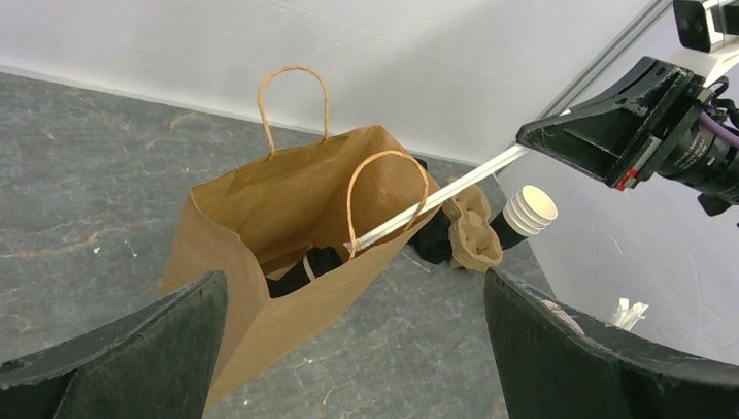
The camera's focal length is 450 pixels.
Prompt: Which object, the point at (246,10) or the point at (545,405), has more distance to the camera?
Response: The point at (246,10).

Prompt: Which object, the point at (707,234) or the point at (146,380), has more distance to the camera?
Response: The point at (707,234).

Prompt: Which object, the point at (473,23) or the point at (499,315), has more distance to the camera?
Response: The point at (473,23).

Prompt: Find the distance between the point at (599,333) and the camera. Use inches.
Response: 3.6 inches.

